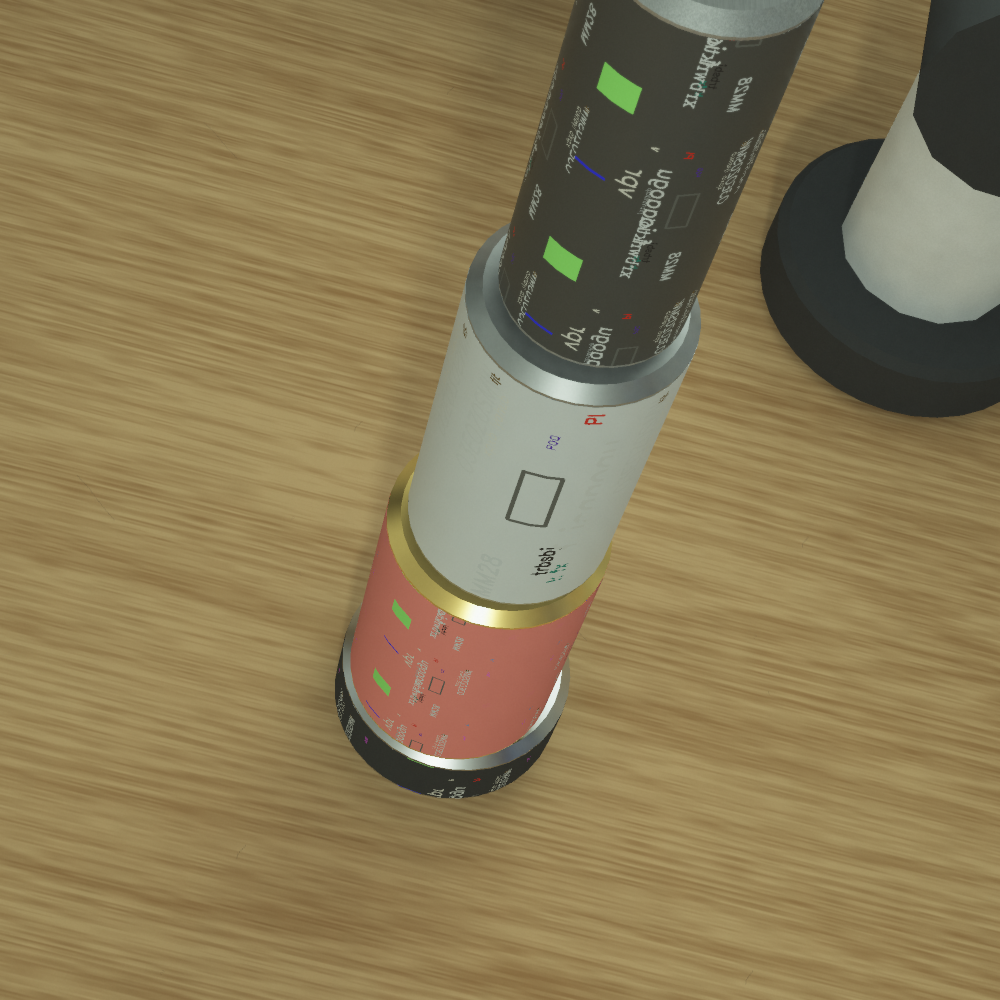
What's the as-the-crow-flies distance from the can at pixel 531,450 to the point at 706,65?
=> 15.2 cm
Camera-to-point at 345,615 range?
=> 81.1 cm
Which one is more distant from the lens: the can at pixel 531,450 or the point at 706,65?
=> the can at pixel 531,450
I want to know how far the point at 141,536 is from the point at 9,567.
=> 5.1 cm
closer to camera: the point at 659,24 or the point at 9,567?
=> the point at 659,24
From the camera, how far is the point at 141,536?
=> 81.3 cm
